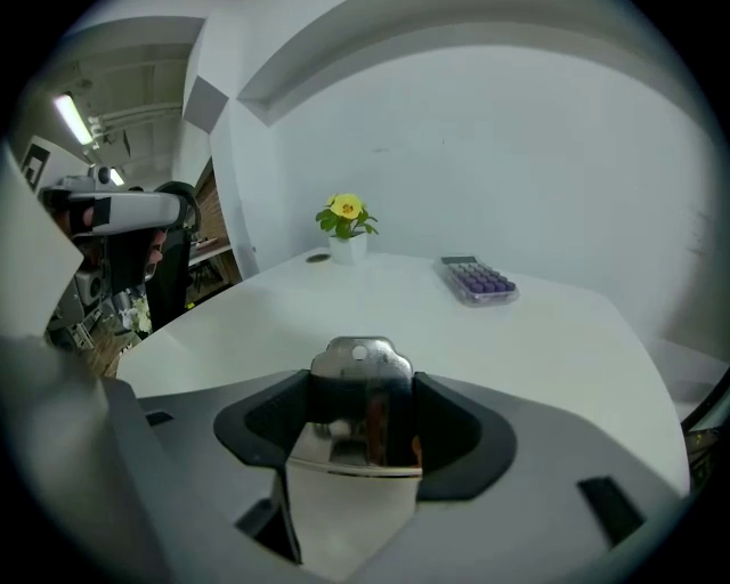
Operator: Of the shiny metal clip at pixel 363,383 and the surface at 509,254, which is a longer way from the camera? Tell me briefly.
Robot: The surface at 509,254 lies farther out.
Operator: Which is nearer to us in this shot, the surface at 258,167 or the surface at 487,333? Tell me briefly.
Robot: That would be the surface at 487,333.
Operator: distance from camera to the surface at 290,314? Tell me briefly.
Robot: Maybe 0.248 meters.
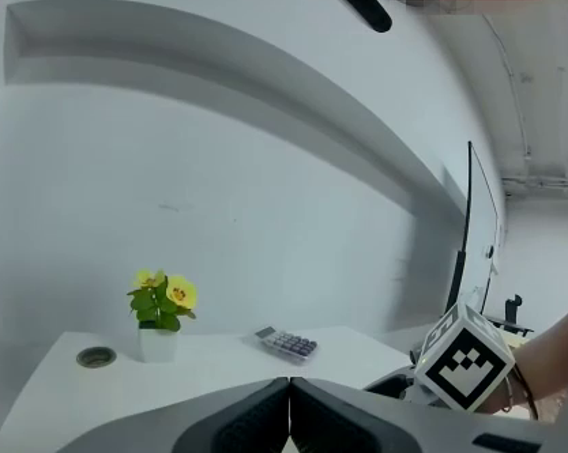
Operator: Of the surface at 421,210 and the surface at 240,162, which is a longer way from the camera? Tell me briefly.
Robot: The surface at 421,210 lies farther out.
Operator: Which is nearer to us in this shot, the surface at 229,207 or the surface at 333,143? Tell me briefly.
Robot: That would be the surface at 229,207.
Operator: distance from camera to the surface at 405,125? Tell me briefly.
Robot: Maybe 0.752 meters.
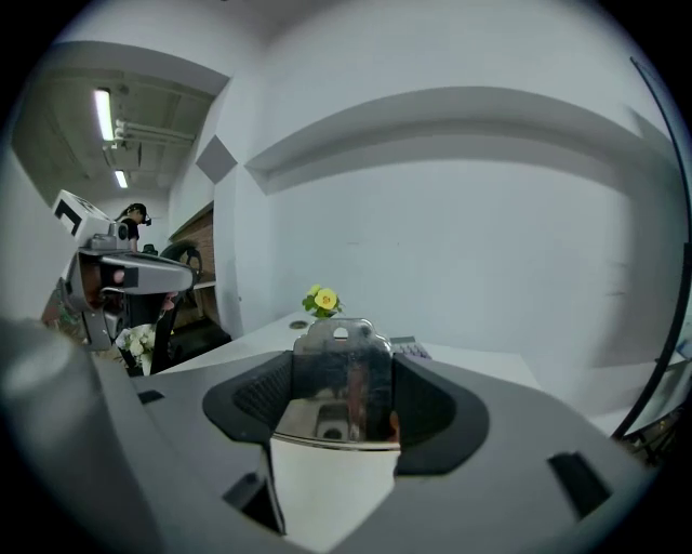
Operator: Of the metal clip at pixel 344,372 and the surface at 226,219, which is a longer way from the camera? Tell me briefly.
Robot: The surface at 226,219 lies farther out.
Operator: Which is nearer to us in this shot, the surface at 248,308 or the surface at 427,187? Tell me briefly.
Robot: That would be the surface at 427,187.
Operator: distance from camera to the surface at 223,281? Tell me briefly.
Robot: Maybe 0.892 meters.
